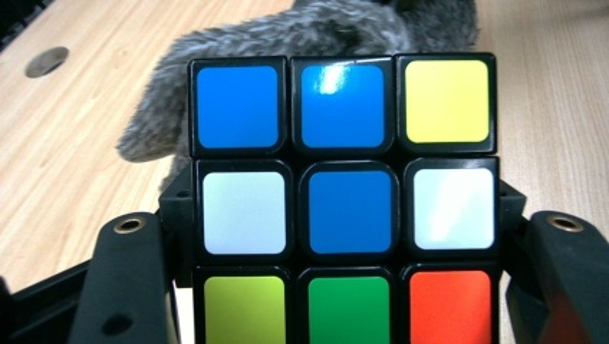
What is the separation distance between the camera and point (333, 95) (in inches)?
2.66

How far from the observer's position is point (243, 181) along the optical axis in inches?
2.74

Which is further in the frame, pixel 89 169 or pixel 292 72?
pixel 89 169

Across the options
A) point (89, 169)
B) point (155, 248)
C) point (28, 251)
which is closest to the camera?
point (155, 248)

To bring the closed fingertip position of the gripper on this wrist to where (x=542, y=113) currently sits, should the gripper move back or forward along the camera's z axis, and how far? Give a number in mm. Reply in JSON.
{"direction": "forward", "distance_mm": 82}

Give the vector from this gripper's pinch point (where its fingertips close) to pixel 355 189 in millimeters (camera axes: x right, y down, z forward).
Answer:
(1, 2, -42)

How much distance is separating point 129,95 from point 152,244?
26.2cm

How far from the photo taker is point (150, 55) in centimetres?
30.6

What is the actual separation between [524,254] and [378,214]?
3.3 centimetres

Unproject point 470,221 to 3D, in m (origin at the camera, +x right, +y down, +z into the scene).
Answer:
(0.036, 0.011, 0.068)

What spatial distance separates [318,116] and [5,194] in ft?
0.974

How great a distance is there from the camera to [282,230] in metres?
0.070

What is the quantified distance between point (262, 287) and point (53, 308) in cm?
4.2

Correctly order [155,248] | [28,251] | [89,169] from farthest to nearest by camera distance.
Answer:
[89,169] → [28,251] → [155,248]

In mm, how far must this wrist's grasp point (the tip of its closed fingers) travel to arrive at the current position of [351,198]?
42

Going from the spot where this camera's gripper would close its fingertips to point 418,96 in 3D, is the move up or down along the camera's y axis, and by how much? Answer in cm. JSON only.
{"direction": "up", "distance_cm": 1.8}

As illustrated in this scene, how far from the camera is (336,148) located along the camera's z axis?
0.229 feet

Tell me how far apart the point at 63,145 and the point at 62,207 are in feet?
0.213

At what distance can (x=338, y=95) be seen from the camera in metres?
0.067

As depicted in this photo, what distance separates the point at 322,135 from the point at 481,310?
2.04 inches

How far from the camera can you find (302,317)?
69 millimetres

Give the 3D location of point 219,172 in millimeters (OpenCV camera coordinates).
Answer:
(-19, 0, 69)

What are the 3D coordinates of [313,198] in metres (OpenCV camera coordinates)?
(0.002, 0.006, 0.070)

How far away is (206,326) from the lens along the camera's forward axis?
0.069 metres

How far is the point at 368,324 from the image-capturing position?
0.069m
